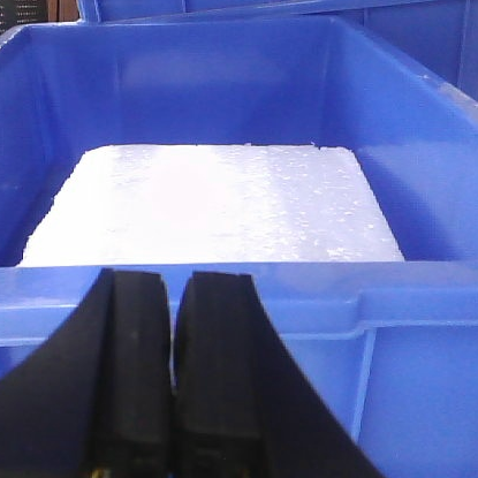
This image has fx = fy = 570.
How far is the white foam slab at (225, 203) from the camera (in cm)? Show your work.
True span ≈ 23.9 cm
Opposite edges: (51, 206), (376, 201)
Span in the image = √((376 − 51)² + (206 − 201)²) = 325 px
Depth = focal length × true span ÷ span in the image = 570 × 23.9 ÷ 325 = 41.9 cm
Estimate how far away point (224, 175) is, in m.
0.464
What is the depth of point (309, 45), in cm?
59.0
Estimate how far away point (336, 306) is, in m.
0.175
